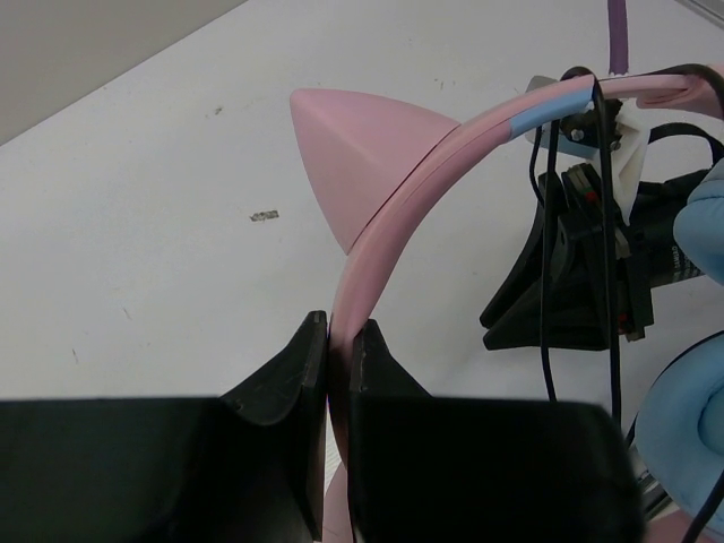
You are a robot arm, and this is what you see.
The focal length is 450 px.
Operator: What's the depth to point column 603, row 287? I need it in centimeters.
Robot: That's 24.7 centimeters.
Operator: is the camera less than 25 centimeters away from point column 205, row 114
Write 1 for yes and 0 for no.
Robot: 0
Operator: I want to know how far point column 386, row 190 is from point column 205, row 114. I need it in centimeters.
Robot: Straight line: 50.0 centimeters.
